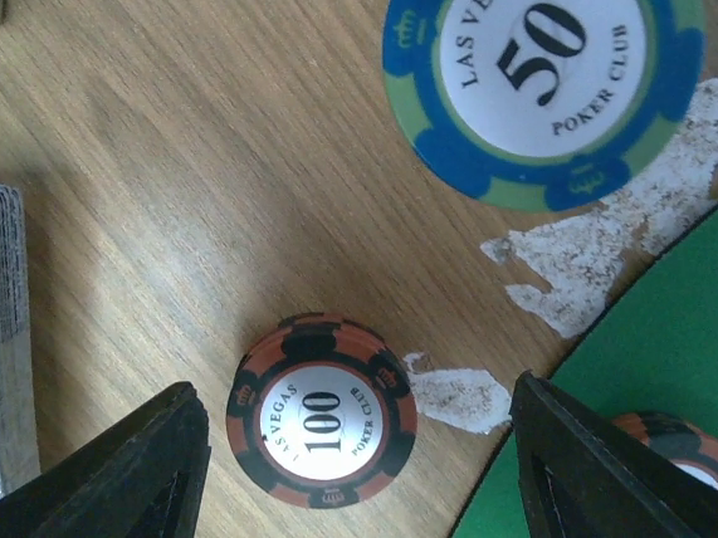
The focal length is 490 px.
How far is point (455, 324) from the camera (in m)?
0.112
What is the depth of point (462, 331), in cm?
11.2
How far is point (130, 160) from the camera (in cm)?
10.6
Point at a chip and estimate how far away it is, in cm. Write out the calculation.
Pixel: (545, 54)
Edge pixels: (385, 72), (699, 72)
Span in pixels = 699 − 385 = 314 px
Physical span ≈ 3.9 cm
Distance = focal length × physical span ÷ span in pixels = 490 × 3.9 ÷ 314 = 6.1 cm
